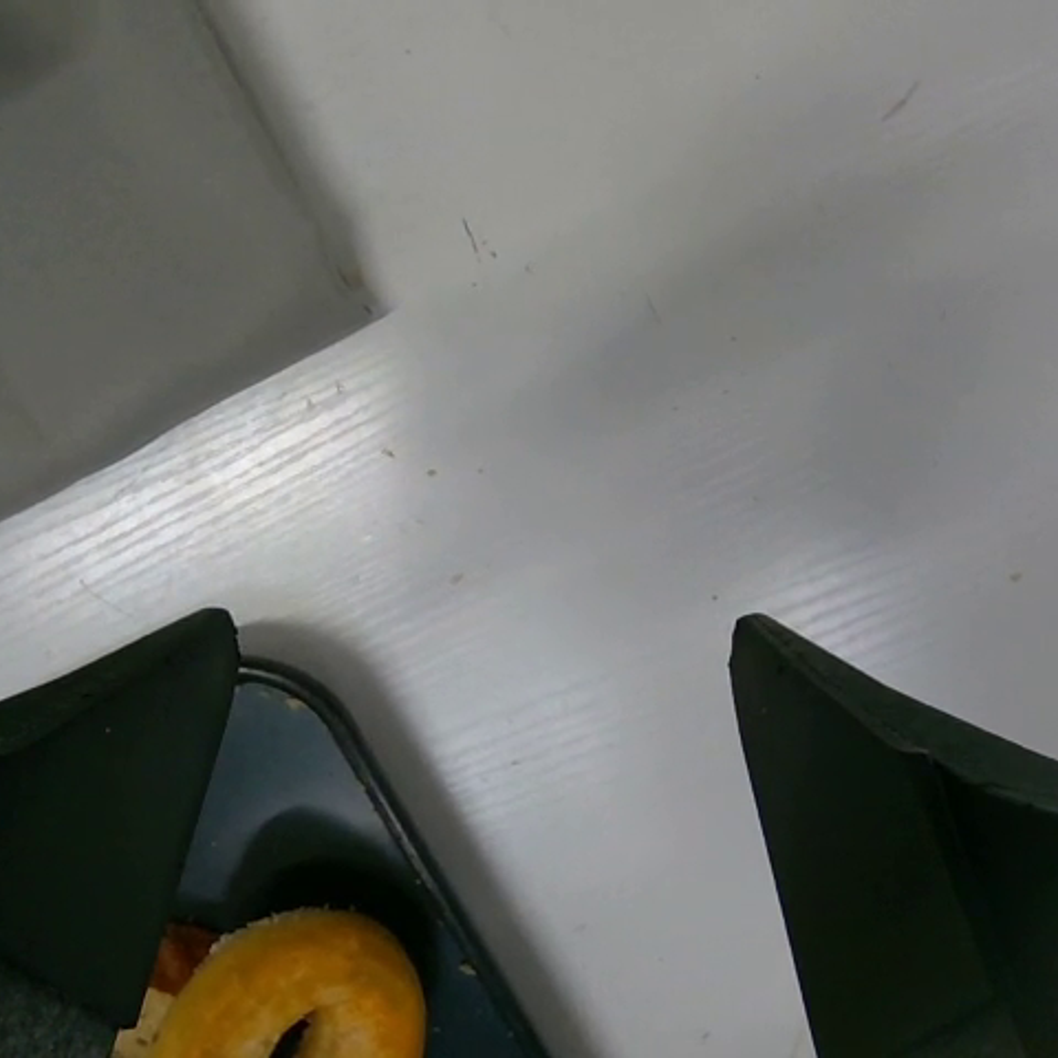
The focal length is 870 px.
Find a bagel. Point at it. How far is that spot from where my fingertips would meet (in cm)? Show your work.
Where the fingertips would meet: pixel (479, 634), depth: about 14.9 cm
Bagel: pixel (292, 992), depth: about 25.2 cm
Ahead = object depth - fingertip depth = 25.2 - 14.9 = 10.3 cm
Right of the fingertips: about -5.9 cm
Down from the fingertips: about 11.9 cm
Distance = sqrt(ahead^2 + right^2 + down^2) = sqrt(10.3^2 + (-5.9)^2 + 11.9^2) = 16.8 cm
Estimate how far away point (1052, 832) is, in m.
0.061
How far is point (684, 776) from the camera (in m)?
0.282
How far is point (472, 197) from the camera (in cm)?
24.1
